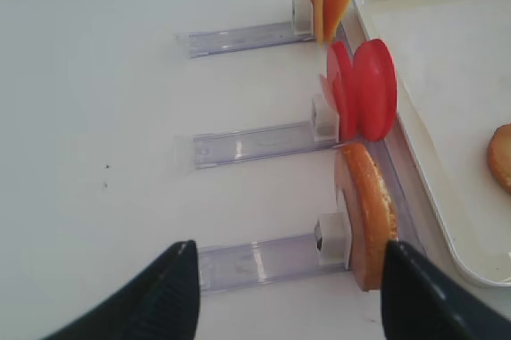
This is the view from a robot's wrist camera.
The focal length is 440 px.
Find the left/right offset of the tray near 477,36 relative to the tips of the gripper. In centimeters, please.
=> 20.6 centimeters to the right
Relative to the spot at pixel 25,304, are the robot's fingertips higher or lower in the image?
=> higher
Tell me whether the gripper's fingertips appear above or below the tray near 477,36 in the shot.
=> below
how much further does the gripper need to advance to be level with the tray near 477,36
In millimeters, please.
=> around 380 millimeters
